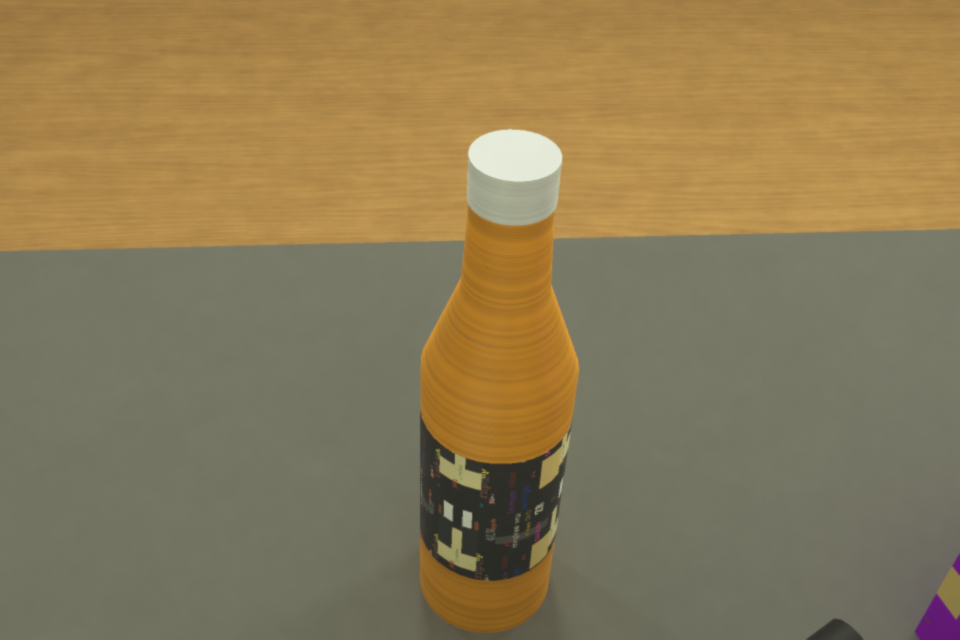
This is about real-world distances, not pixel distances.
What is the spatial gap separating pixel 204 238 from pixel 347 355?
1.12 metres

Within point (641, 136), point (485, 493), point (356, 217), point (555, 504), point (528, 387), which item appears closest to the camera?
point (528, 387)

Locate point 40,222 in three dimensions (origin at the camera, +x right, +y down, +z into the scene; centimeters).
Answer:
(-69.3, -15.4, 166.6)

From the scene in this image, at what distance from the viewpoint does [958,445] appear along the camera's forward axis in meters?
0.56

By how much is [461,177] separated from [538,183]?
149.2 cm

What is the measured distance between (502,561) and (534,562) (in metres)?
0.02

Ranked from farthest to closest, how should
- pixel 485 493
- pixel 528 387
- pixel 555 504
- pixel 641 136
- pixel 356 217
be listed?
pixel 641 136 > pixel 356 217 > pixel 555 504 > pixel 485 493 > pixel 528 387

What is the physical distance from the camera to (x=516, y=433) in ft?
1.25

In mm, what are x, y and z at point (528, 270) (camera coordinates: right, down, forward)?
(16, -16, 352)

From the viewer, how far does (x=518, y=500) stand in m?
0.41

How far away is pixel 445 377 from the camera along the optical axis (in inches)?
14.97

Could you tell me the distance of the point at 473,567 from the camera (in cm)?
43.8

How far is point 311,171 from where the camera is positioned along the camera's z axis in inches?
70.94

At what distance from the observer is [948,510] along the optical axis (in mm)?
532

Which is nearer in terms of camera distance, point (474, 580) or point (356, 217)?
point (474, 580)

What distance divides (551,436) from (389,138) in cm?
155.1

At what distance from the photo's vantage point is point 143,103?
1944 mm

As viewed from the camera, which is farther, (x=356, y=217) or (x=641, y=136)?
(x=641, y=136)

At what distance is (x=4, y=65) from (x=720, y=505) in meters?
1.91

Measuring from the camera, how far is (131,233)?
165.5 cm

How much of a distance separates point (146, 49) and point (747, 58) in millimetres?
1213

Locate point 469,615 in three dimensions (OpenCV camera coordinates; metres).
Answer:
(-0.005, 0.129, 0.462)

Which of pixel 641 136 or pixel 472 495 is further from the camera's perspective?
pixel 641 136
